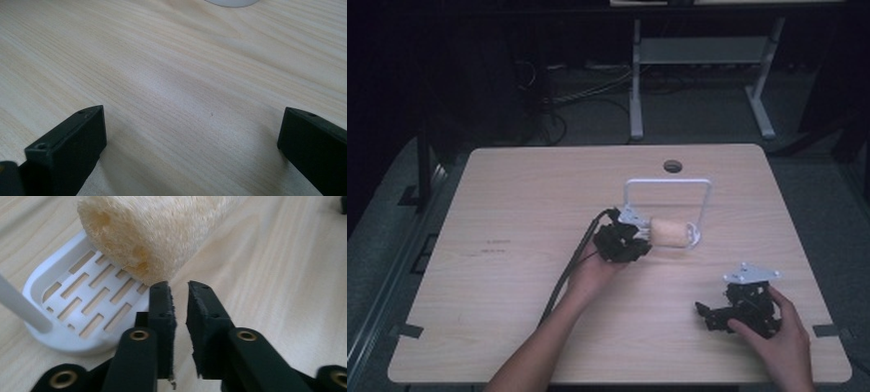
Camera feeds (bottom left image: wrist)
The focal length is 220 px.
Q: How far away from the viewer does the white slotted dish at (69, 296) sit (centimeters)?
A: Approximately 14 cm.
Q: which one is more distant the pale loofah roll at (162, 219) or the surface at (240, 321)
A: I'd go with the surface at (240, 321).
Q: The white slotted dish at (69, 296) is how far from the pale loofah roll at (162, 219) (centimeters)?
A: My estimate is 8 cm.
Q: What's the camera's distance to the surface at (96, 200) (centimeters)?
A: Its depth is about 10 cm.
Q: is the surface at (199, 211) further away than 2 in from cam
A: Yes.
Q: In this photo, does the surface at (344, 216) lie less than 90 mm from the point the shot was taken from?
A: No.
